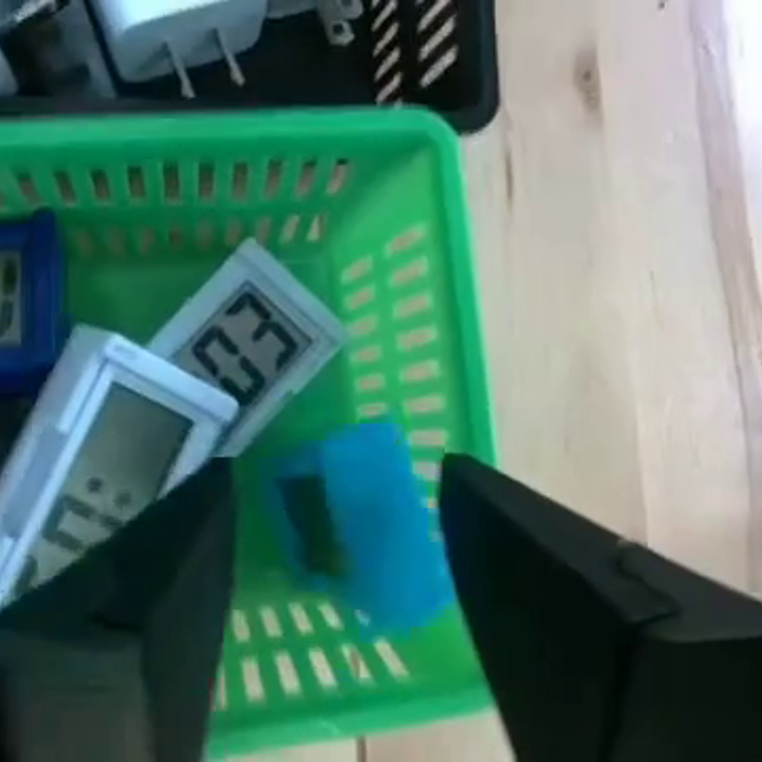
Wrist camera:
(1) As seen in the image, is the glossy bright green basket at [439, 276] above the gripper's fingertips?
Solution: Yes.
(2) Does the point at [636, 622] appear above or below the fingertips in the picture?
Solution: The point at [636, 622] appears below the fingertips in the picture.
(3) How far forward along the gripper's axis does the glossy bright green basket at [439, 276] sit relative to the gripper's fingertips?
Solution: It's 3.7 centimetres.
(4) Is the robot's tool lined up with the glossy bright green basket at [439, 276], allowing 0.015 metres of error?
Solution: no
